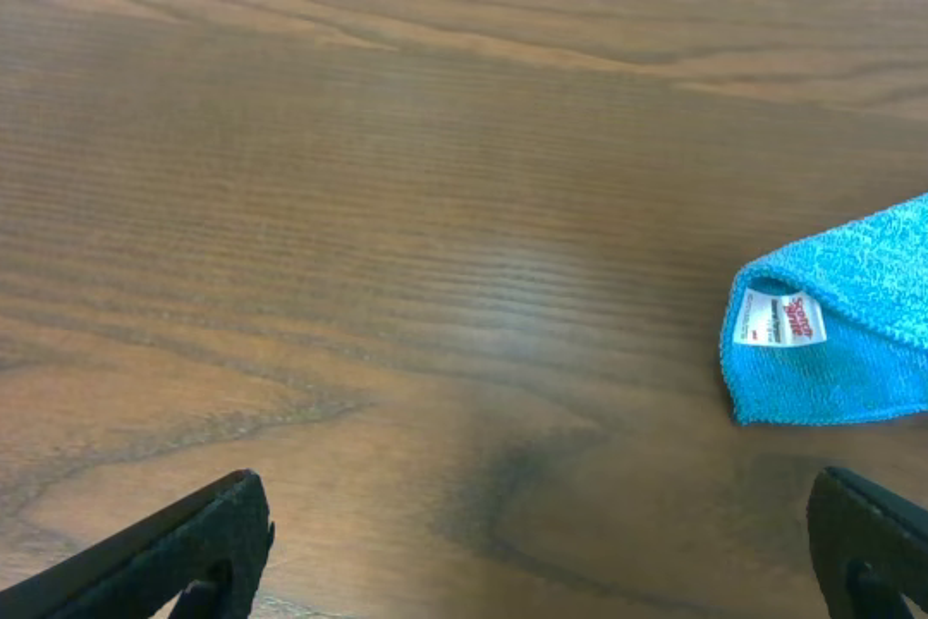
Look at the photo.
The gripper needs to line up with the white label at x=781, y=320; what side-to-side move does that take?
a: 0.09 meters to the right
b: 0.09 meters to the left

a

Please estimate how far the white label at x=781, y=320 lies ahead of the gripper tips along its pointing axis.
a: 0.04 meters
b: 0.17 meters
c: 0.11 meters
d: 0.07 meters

c

